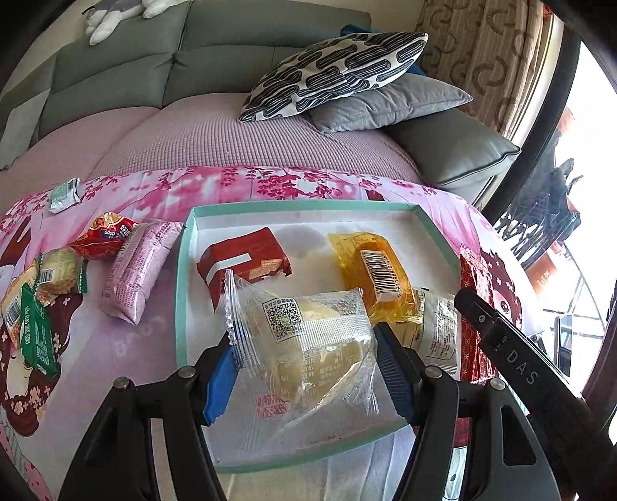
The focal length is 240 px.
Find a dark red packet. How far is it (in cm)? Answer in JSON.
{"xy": [243, 262], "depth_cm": 19.0}
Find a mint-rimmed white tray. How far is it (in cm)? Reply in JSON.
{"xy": [181, 278], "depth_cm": 17.2}
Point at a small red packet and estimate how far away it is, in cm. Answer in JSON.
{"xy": [104, 239], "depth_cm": 15.4}
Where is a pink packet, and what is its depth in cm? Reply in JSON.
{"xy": [135, 270], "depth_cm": 15.2}
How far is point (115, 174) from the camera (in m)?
0.29
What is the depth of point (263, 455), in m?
0.12
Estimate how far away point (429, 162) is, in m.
0.44
